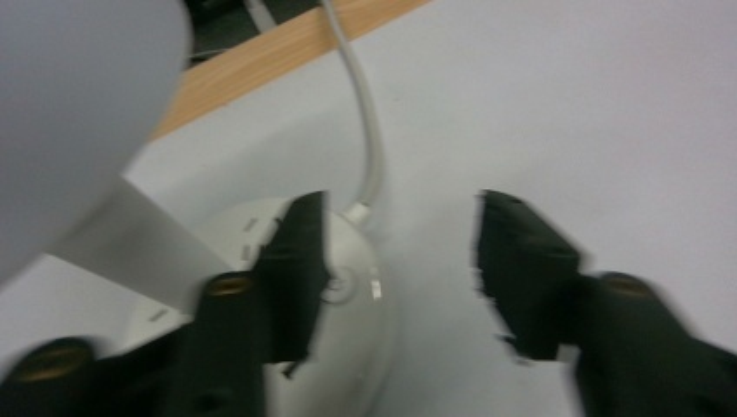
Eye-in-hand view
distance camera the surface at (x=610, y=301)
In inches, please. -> roughly 2.6 inches
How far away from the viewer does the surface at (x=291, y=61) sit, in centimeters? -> roughly 29.7 centimeters
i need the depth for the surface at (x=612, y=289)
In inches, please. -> roughly 2.7 inches
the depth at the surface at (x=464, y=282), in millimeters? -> roughly 179 millimeters
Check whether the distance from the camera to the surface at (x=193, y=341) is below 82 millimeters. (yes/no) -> yes
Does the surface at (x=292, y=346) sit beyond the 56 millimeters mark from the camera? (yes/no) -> yes
